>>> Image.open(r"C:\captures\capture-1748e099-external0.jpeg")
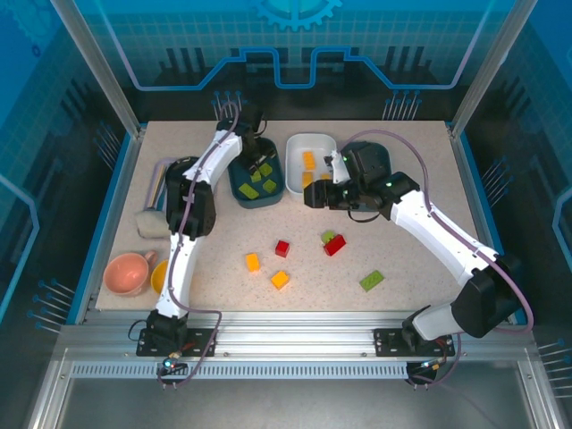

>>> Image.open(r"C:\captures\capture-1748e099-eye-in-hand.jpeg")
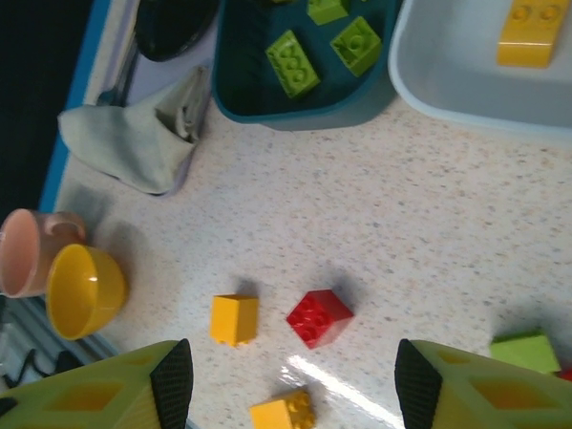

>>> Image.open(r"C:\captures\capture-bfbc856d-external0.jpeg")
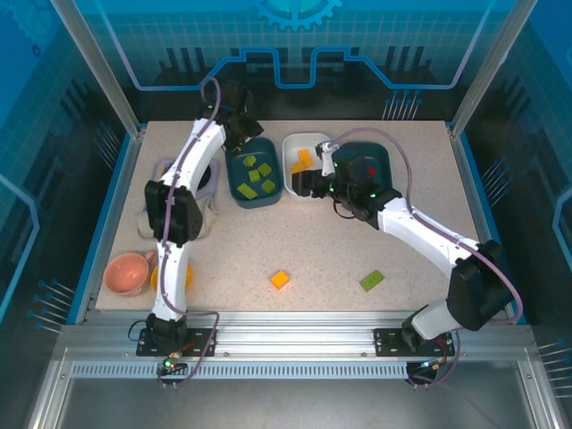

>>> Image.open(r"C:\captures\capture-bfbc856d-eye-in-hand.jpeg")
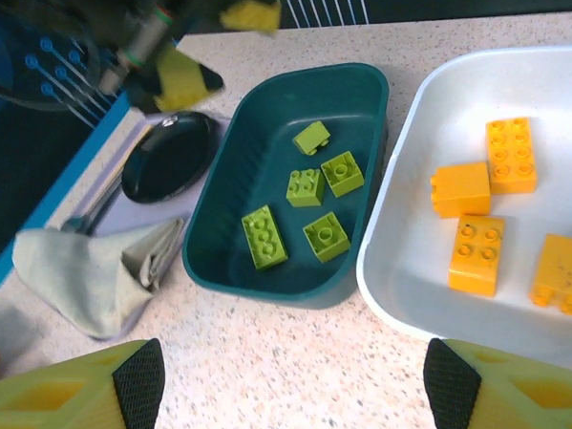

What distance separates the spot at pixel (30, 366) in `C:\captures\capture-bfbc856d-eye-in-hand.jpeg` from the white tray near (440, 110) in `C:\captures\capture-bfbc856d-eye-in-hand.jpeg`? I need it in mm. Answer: 528 mm.
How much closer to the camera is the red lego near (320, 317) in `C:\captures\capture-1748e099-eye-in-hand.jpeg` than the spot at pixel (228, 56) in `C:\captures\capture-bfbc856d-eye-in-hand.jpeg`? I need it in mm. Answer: 321 mm.
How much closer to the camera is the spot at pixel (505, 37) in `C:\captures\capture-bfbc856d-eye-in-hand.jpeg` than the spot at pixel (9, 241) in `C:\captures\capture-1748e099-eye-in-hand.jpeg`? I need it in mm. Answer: 130 mm.
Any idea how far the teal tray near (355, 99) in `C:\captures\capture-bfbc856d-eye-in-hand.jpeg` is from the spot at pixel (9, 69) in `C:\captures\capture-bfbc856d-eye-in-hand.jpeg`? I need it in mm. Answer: 528 mm.
